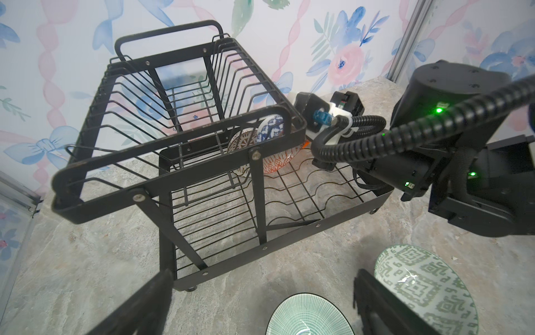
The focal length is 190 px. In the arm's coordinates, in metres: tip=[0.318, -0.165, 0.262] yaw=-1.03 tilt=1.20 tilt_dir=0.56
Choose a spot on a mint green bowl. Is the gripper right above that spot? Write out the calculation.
Mint green bowl: at (305, 314)
Where the gripper would land: (272, 323)
Error right in the picture ≈ 0.048 m
Error up in the picture ≈ 0.011 m
Picture right, in the arm's axes = (cos(yaw), sin(yaw)) = (cos(-1.03), sin(-1.03)) = (0.515, -0.857)
Picture up, in the arm's axes = (-sin(yaw), cos(yaw)) = (0.857, 0.515)
Move = error right × picture right + error up × picture up = 0.048 × (0.515, -0.857) + 0.011 × (0.857, 0.515) = (0.034, -0.035) m
Goal = tip + move = (0.318, -0.165) + (0.034, -0.035) = (0.352, -0.200) m
Distance to move = √(0.034² + (-0.035)²) = 0.049 m
Lined up (within 0.02 m)? 0.049 ≥ 0.02, so no
